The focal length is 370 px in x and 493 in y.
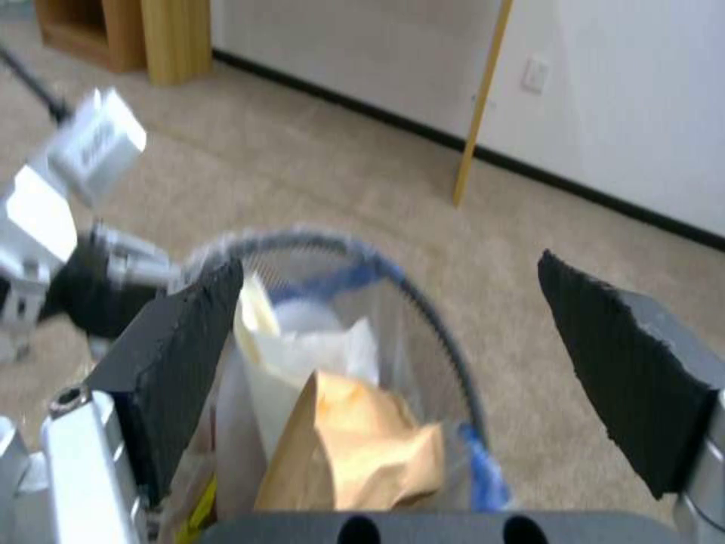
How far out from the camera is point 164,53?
5.390ft

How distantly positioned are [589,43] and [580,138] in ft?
0.942

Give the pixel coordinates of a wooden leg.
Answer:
(480, 106)

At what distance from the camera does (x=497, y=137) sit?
1727 mm

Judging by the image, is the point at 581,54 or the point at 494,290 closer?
the point at 494,290

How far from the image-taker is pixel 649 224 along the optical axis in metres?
1.631

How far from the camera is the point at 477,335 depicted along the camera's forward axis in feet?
3.173

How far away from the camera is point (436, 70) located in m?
1.688

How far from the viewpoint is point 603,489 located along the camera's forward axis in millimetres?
734

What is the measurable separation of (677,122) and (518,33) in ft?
2.268

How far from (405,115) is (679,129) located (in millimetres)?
1134

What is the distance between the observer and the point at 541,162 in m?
1.696

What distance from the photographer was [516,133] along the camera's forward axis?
1.694 metres

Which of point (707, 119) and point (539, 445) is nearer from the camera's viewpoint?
point (539, 445)

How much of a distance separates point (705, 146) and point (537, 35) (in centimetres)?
75.0

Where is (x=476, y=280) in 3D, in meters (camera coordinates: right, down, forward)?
(0.350, 0.019, 1.131)

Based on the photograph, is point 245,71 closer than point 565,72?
No

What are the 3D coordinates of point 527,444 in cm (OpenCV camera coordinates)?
(34.6, 27.2, 77.2)
